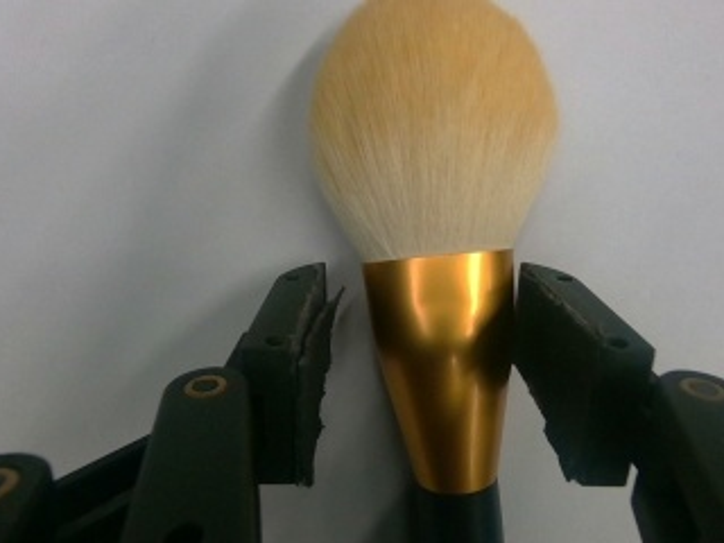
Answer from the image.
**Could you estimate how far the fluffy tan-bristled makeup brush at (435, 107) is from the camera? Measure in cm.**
Its depth is about 8.2 cm.

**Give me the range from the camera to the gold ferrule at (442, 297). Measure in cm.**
9.0 cm, roughly.

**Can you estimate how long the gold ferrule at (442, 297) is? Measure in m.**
around 0.046 m

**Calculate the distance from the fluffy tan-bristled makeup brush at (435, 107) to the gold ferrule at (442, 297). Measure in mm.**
33 mm or so.

